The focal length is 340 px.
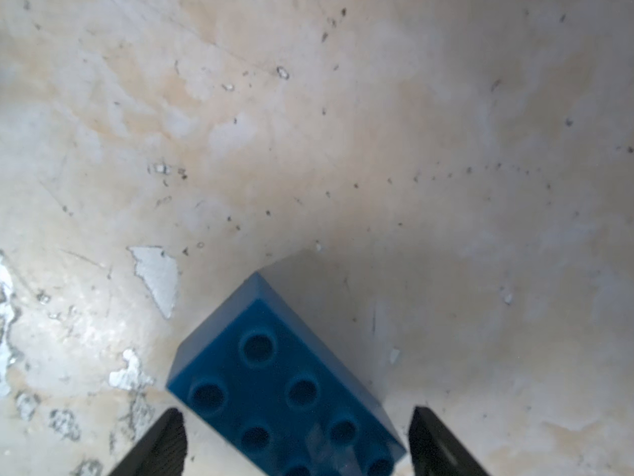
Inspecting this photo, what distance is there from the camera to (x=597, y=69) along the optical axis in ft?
0.369

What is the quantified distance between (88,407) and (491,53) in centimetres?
15.3

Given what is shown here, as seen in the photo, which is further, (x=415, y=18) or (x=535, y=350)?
(x=535, y=350)

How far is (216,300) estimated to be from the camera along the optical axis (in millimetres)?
99

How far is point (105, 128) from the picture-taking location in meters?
0.083

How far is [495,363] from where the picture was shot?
0.127 meters

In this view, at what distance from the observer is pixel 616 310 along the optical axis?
0.441 ft

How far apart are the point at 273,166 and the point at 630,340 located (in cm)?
14.8

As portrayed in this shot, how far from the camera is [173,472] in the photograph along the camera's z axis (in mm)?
85

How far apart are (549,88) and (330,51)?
70mm

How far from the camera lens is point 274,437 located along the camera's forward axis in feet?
0.290

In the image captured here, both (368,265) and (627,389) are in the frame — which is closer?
(368,265)

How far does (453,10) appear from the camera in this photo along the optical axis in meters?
0.098

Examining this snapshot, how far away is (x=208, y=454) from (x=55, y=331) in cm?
5.9

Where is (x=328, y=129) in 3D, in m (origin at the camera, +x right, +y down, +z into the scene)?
(0.003, -0.029, 0.096)

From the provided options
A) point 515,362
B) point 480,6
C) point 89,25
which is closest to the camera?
point 89,25

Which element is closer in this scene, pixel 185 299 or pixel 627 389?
pixel 185 299

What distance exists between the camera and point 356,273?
0.107 m

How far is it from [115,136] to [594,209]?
5.97 inches

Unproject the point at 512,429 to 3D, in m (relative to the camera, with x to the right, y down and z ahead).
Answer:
(0.072, 0.067, 0.135)

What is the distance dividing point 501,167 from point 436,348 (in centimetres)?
5.8

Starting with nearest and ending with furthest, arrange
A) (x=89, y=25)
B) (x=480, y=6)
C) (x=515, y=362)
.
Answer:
(x=89, y=25) < (x=480, y=6) < (x=515, y=362)

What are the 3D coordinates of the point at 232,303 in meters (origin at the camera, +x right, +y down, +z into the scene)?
(-0.023, 0.017, 0.092)
